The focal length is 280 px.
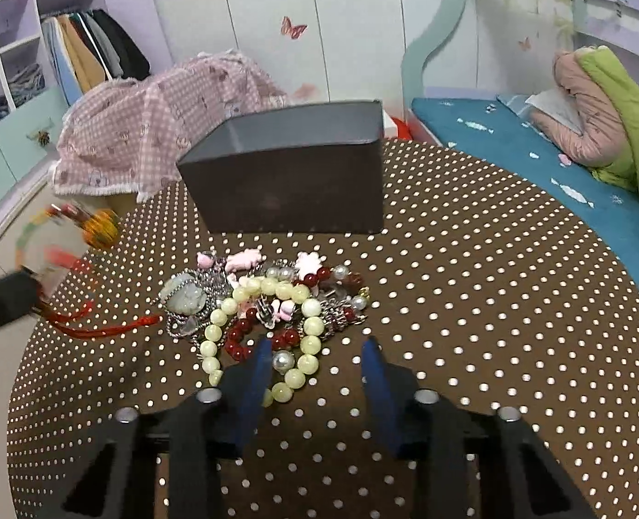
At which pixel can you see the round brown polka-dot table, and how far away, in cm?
[501,341], 12.3 cm

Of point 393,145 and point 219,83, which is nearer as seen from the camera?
point 393,145

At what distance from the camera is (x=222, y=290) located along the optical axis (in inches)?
6.76

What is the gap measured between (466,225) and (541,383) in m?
0.12

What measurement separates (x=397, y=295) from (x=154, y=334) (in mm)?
157

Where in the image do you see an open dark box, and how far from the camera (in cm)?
[289, 193], 18.2 cm

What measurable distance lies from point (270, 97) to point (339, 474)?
1.24 meters

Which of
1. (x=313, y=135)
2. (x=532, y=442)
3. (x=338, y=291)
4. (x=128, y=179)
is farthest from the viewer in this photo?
(x=128, y=179)

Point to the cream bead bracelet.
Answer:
(303,364)

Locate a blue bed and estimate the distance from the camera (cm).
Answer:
(547, 156), 76.2 cm

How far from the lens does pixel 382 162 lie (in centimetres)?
16.0

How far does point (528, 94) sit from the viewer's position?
42.51 inches

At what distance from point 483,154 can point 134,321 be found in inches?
39.41

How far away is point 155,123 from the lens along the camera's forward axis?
1.956 ft

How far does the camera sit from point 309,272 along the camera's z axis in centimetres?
16.1

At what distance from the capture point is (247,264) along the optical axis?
18.4 centimetres

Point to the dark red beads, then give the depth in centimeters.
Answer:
[237, 336], 14.8 centimeters

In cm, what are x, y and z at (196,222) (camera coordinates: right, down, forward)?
(-11.2, -3.5, 24.4)

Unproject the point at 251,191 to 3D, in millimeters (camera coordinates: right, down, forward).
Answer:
(-46, -46, 186)

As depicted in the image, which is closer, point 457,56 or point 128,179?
point 128,179

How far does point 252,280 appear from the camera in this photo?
0.15m

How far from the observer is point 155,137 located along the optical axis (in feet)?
2.01
